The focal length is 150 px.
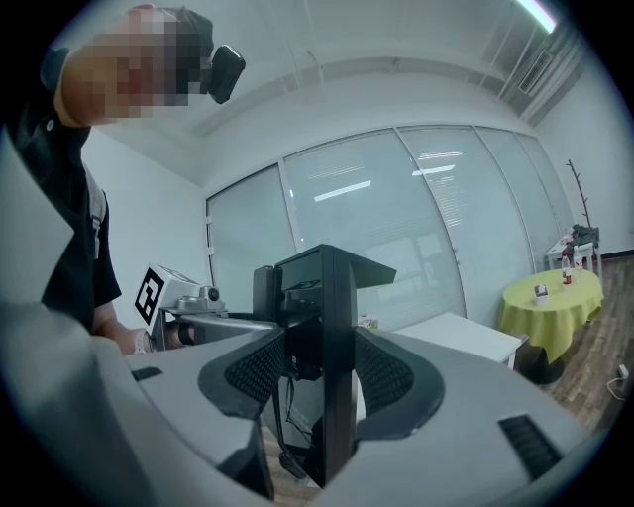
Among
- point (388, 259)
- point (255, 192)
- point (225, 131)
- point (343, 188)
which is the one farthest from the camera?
point (225, 131)

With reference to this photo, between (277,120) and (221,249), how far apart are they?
1.458m

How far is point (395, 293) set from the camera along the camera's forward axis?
947 mm

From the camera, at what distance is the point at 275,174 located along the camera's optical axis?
1.213 meters

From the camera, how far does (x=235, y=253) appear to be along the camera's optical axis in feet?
3.940

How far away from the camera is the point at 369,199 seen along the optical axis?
1041mm

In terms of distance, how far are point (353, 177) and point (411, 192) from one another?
1.520 ft

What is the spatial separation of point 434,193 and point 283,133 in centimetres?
145.5

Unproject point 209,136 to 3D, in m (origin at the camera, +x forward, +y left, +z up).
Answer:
(1.480, 1.513, 1.614)

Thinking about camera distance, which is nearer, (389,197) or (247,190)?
(389,197)

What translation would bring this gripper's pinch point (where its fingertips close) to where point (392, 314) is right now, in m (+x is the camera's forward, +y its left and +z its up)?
(0.829, -0.518, -0.375)

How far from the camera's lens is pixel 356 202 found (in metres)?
1.057

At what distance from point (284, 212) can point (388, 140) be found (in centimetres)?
110.8

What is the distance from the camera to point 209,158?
4.560 ft

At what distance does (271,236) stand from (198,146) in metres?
1.811

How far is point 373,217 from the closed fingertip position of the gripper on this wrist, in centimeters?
104.6

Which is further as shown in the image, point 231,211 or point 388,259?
point 231,211

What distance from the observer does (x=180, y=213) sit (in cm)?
103.9

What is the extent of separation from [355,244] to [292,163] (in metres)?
0.882

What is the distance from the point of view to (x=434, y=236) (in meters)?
0.923

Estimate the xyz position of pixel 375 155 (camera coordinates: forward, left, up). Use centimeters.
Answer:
(106.7, -46.9, 79.8)

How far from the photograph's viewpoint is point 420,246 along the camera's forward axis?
94.1cm

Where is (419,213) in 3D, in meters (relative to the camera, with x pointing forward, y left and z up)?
(0.960, -0.736, 0.288)

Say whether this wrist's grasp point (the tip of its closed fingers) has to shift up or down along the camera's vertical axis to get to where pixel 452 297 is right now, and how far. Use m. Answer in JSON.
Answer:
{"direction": "down", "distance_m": 0.273}

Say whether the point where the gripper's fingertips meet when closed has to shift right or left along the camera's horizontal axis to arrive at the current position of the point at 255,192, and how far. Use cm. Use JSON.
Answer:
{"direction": "left", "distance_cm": 56.6}

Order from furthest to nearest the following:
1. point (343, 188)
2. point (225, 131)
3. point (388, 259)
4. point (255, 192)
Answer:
point (225, 131) → point (255, 192) → point (343, 188) → point (388, 259)
